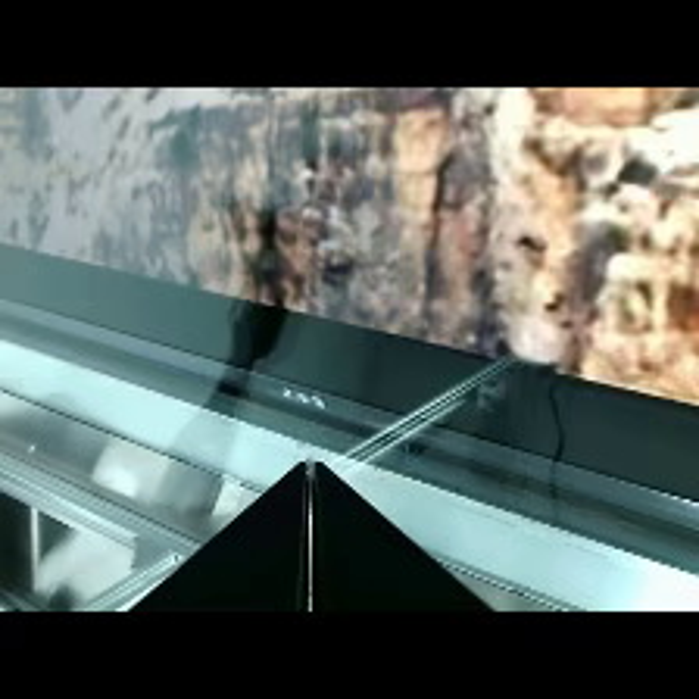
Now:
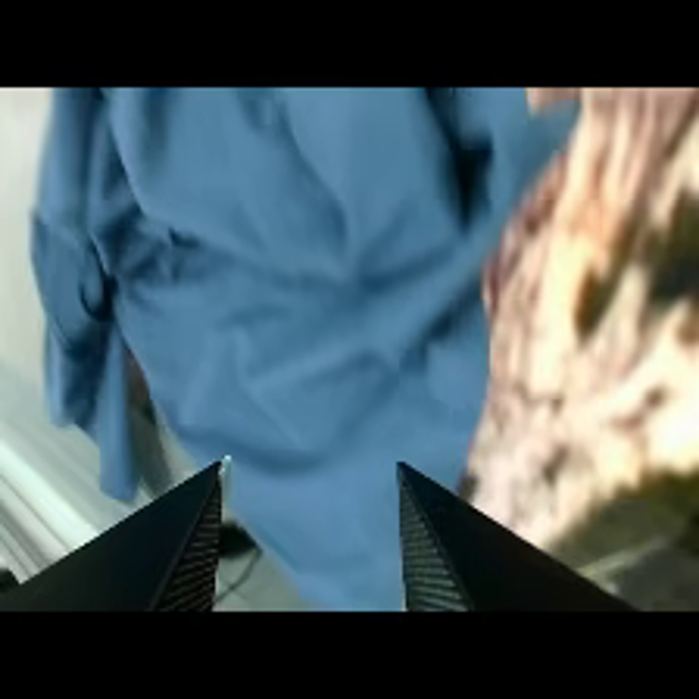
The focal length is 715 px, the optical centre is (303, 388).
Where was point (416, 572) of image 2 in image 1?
on the gripper
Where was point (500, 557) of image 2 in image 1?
on the gripper
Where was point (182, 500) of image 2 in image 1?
on the gripper
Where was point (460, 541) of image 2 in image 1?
on the gripper
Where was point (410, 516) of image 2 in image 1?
on the gripper
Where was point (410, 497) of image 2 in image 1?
on the gripper
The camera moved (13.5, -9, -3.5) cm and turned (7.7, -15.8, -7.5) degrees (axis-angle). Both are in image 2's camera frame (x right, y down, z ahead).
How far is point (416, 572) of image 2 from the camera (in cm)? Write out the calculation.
Match in image 1: it moves with the camera, so can't triangulate
Estimated depth ≈ 17.3 cm
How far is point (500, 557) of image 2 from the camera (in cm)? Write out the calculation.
Match in image 1: it moves with the camera, so can't triangulate
Estimated depth ≈ 13.8 cm
